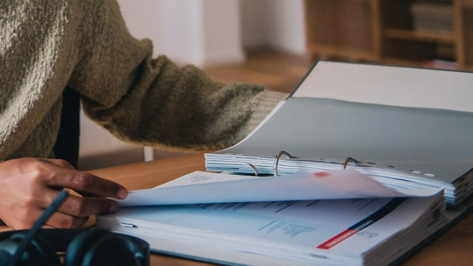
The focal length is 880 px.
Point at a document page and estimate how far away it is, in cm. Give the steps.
Pixel: (284, 222)
Edge pixels: (107, 217), (433, 203)
Apparent size = √((433 - 107)² + (217 - 203)²) = 326 px
Physical size ≈ 27.4 cm
Distance from the camera = focal length · physical size / apparent size = 880 · 27.4 / 326 = 74.0 cm
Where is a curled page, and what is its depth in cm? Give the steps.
Pixel: (267, 188)
Edge pixels: (118, 202), (440, 188)
Apparent size = √((440 - 118)² + (202 - 188)²) = 322 px
Physical size ≈ 26.6 cm
Distance from the camera = focal length · physical size / apparent size = 880 · 26.6 / 322 = 72.7 cm
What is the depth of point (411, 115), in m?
0.87
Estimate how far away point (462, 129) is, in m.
0.84
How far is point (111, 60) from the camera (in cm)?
108.0
